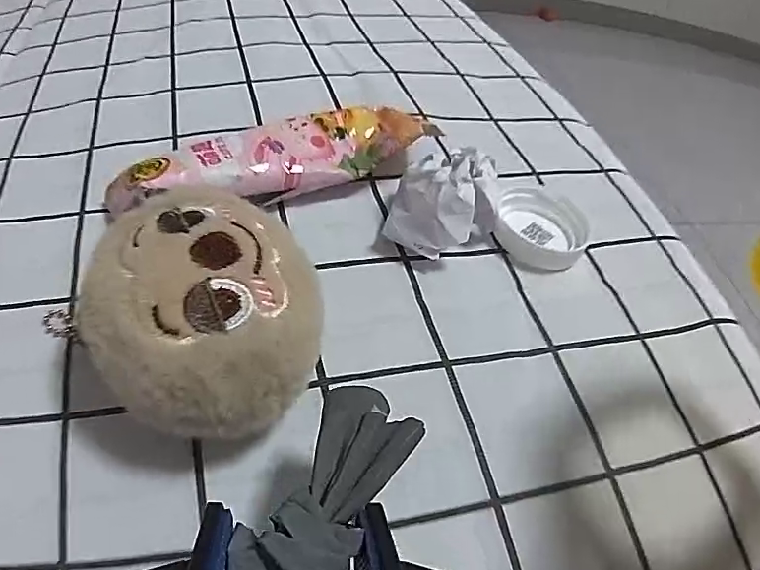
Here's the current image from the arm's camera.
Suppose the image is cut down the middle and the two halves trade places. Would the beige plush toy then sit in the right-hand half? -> Yes
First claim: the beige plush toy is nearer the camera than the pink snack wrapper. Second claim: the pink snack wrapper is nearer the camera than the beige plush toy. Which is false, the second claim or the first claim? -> The second claim
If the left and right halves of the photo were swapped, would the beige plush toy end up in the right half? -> Yes
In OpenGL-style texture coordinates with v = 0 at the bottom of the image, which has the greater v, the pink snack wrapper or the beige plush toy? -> The pink snack wrapper
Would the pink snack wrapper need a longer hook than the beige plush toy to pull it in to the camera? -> Yes
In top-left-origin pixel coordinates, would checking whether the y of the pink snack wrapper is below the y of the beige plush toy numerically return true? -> Yes
